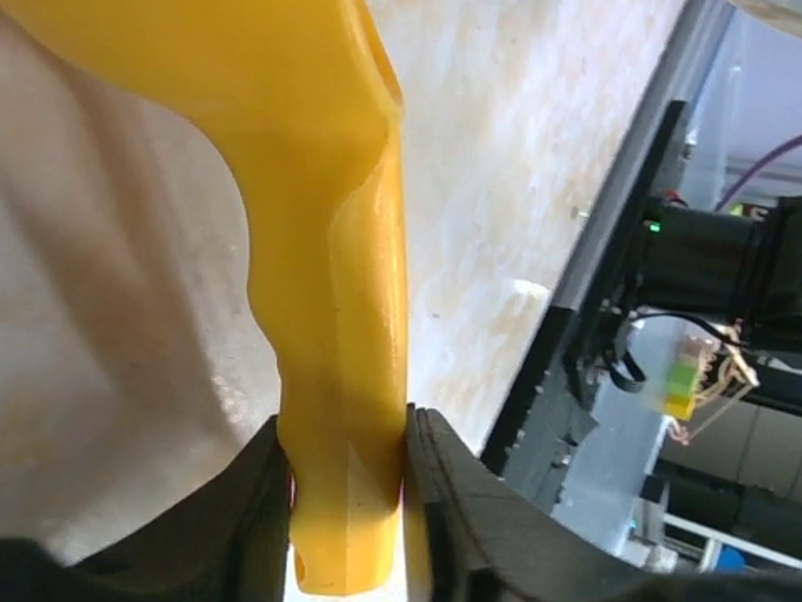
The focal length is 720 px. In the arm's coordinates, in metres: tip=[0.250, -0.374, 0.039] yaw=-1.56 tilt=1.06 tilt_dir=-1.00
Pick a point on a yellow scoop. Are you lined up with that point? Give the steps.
Yellow scoop: pixel (212, 22)
Spot straight below the gripper: (260, 397)
Gap right in the picture ~ -0.046 m
Gap up in the picture ~ 0.076 m
Picture right, in the arm's axes = (cos(yaw), sin(yaw)) = (cos(-1.56), sin(-1.56)) = (0.011, -1.000)
Picture up, in the arm's axes = (-sin(yaw), cos(yaw)) = (1.000, 0.011)
Move = gap right * picture right + gap up * picture up = -0.046 * (0.011, -1.000) + 0.076 * (1.000, 0.011) = (0.075, 0.047) m
New position = tip + move = (0.250, -0.374) + (0.075, 0.047) = (0.325, -0.327) m
Length of the move = sqrt(0.075**2 + 0.047**2) = 0.089 m
Lined up (within 0.02 m)? 0.089 >= 0.02, so no
